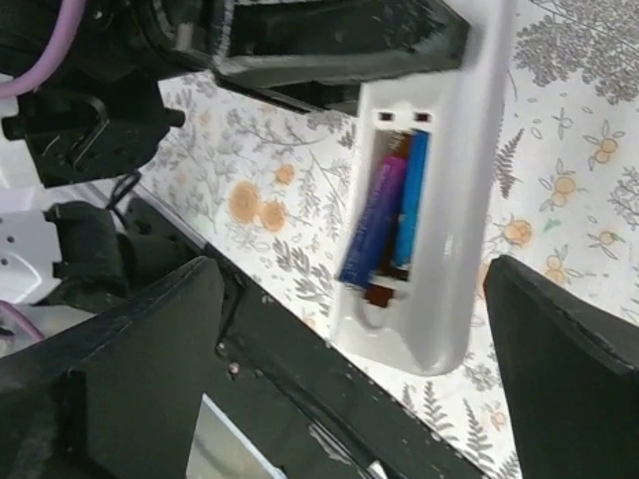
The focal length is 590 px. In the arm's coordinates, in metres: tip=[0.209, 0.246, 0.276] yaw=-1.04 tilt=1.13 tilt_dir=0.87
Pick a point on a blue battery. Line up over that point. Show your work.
Blue battery: pixel (420, 141)
Where the gripper would land: (414, 271)
Error right in the image ≈ 0.001 m
Error up in the image ≈ 0.040 m
Image right, in the arm's axes = (cos(yaw), sin(yaw)) = (cos(-1.04), sin(-1.04)) = (0.506, -0.862)
Image up, in the arm's axes = (-sin(yaw), cos(yaw)) = (0.862, 0.506)
Move = error right × image right + error up × image up = 0.001 × (0.506, -0.862) + 0.040 × (0.862, 0.506) = (0.035, 0.019) m
Target = tip + move = (0.209, 0.246) + (0.035, 0.019) = (0.244, 0.265) m
Length of the move = √(0.035² + 0.019²) = 0.040 m
Lined up already (within 0.02 m)? 0.040 ≥ 0.02, so no
